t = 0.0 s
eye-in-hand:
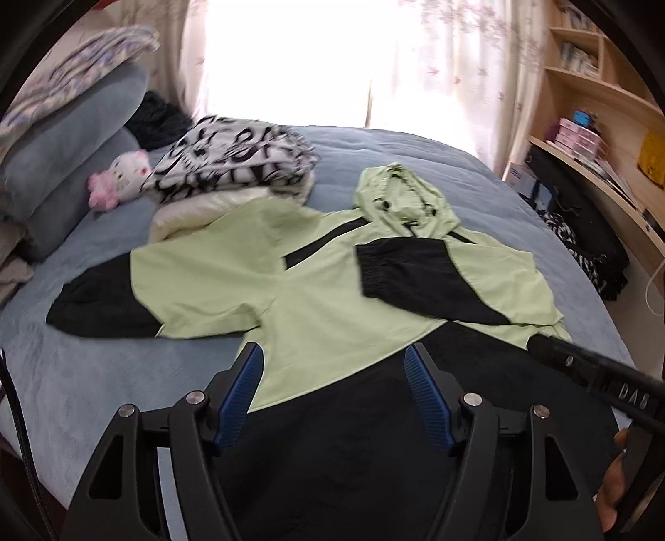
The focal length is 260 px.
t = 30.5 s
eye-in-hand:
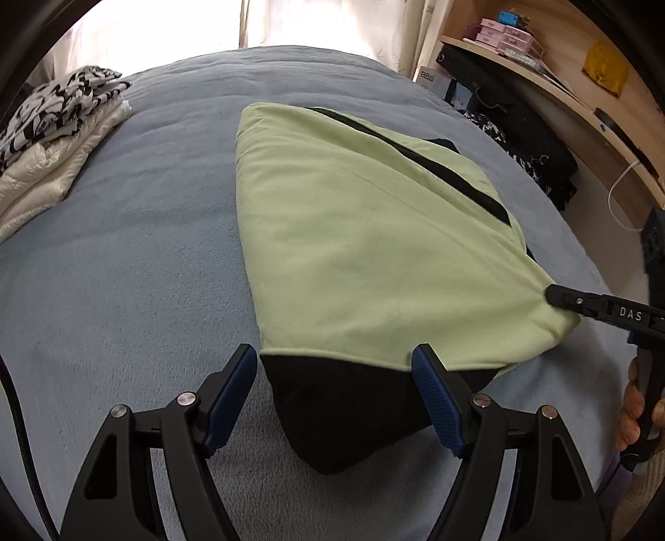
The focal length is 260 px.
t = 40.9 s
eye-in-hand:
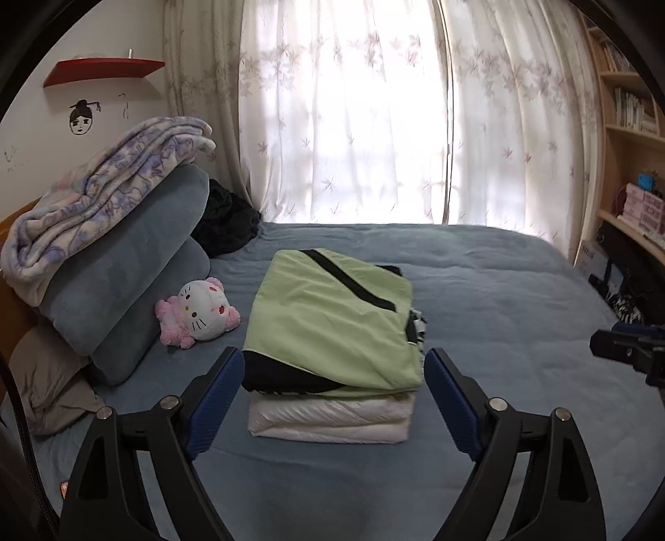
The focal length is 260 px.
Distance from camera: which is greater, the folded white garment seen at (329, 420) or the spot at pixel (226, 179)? the spot at pixel (226, 179)
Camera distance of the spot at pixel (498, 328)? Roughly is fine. ~0.54 metres
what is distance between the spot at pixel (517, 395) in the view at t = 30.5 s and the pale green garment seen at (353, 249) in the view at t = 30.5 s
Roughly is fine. ~0.17 metres
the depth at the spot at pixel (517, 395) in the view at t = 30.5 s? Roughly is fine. ~0.15 metres
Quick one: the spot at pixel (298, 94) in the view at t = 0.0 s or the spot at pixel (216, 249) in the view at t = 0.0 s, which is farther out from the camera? the spot at pixel (298, 94) in the view at t = 0.0 s
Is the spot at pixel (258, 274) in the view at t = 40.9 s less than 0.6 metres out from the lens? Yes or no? no
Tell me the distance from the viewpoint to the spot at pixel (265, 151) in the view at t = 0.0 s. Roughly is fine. ~0.38 metres
